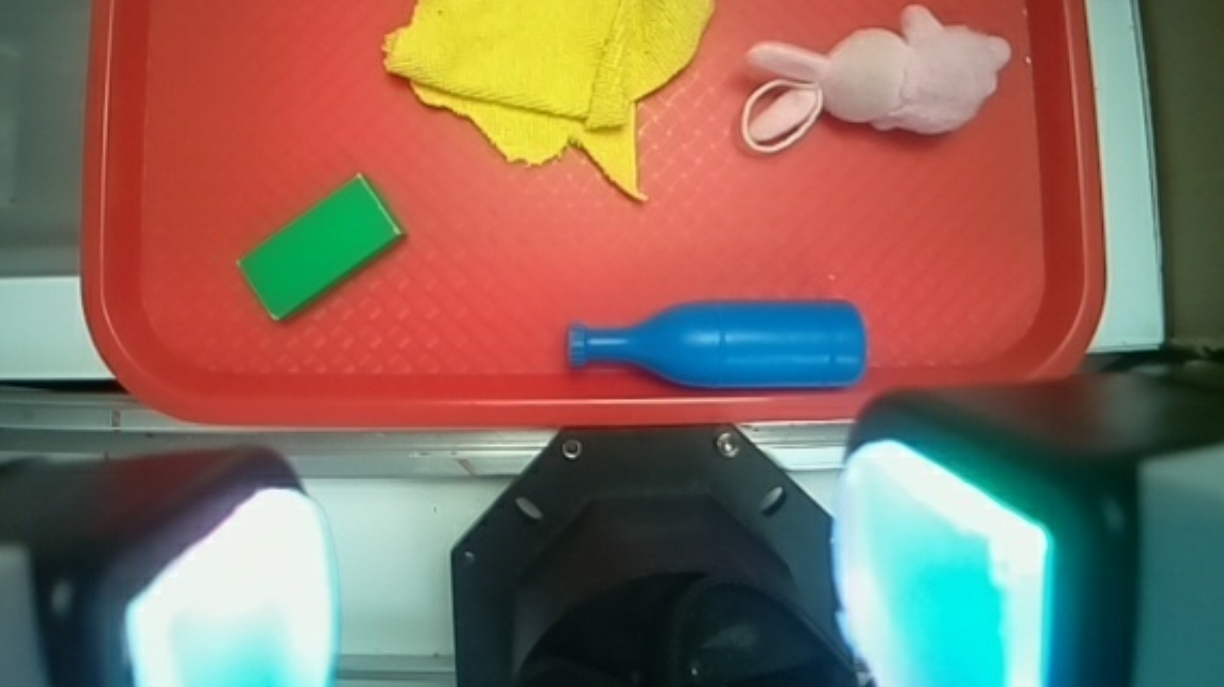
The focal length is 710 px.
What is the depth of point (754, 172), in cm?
29.8
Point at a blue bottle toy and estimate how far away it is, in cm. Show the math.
Position in the image: (722, 342)
Edge pixels: (567, 345), (866, 345)
Apparent size = 866 − 567 = 299 px
Real size ≈ 11.2 cm
Depth = focal length × real size ÷ apparent size = 710 × 11.2 ÷ 299 = 26.6 cm
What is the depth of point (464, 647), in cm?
26.6
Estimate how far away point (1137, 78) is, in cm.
31.1
